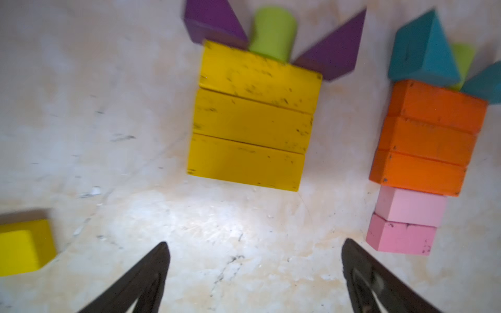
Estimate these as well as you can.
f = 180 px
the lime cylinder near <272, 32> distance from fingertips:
14.1cm.
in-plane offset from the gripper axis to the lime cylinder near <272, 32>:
Right 1.5cm, up 10.6cm.
